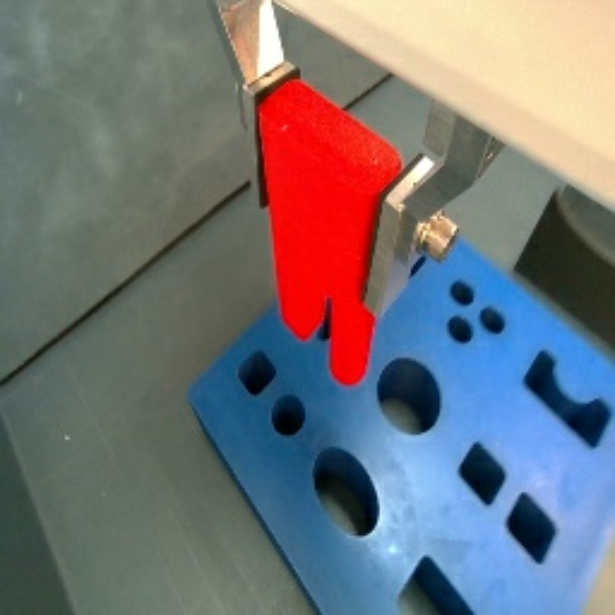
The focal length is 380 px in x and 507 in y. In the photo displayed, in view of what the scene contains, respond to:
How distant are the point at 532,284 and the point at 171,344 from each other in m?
0.341

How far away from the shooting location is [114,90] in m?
0.343

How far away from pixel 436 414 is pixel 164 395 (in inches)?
8.44

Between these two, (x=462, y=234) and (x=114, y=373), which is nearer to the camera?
(x=114, y=373)

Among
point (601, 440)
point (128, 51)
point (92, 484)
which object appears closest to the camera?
point (601, 440)

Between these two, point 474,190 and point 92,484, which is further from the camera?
point 474,190

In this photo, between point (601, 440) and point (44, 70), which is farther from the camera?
point (44, 70)

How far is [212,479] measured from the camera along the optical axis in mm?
282

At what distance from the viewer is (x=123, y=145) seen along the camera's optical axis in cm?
35.0

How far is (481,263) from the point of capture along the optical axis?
30.6 cm

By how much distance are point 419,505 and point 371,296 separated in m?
0.139

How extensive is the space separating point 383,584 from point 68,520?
224 mm

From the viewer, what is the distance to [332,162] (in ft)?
0.384

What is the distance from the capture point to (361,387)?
26.0 centimetres

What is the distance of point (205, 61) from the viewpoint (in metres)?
0.384

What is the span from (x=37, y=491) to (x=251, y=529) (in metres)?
0.164

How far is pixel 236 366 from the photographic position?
0.269 meters

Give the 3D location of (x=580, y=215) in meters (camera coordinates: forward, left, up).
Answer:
(0.374, -0.281, 0.072)

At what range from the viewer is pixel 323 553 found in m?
0.215

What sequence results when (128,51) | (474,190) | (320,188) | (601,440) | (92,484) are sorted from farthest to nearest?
1. (474,190)
2. (128,51)
3. (92,484)
4. (601,440)
5. (320,188)

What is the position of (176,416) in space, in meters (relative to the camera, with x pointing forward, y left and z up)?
(0.305, 0.101, -0.065)

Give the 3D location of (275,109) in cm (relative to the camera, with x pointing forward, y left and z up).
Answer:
(12.9, 0.9, 5.2)

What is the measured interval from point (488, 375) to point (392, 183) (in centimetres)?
19.5
